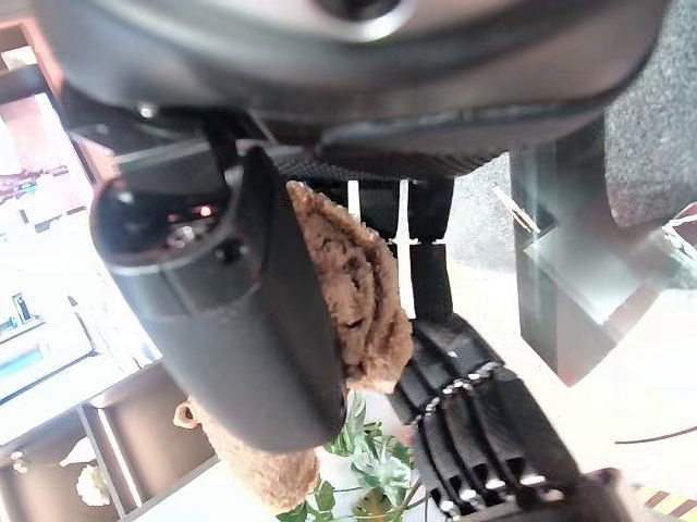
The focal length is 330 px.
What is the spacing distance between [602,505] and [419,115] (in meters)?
0.144

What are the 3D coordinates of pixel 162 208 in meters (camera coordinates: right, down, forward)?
(-0.033, -0.011, 0.058)

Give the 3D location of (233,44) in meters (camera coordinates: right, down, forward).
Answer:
(-0.014, -0.029, 0.042)

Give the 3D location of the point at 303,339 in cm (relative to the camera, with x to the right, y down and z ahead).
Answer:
(-1.0, 1.6, 7.6)

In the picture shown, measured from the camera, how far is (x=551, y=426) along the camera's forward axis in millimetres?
128

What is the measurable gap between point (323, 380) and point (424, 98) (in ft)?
0.233

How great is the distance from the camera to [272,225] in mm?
63

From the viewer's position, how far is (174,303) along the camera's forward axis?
0.055 meters

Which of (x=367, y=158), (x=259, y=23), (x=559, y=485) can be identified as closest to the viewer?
(x=259, y=23)

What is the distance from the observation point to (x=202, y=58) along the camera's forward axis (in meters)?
0.043

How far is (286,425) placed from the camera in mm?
88

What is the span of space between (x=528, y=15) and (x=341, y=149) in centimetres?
3.3

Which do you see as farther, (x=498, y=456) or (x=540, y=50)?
(x=498, y=456)

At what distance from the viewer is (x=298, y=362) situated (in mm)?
75

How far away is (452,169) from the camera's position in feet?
0.293

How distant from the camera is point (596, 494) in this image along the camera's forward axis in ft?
0.370

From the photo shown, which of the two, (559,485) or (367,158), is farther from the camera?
(559,485)

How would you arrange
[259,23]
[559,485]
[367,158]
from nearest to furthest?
[259,23]
[367,158]
[559,485]

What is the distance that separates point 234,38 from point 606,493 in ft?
0.548

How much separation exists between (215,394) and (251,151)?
5.3cm

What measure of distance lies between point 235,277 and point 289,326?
0.061 ft

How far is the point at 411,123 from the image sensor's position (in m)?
0.055

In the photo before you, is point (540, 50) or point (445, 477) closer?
point (540, 50)
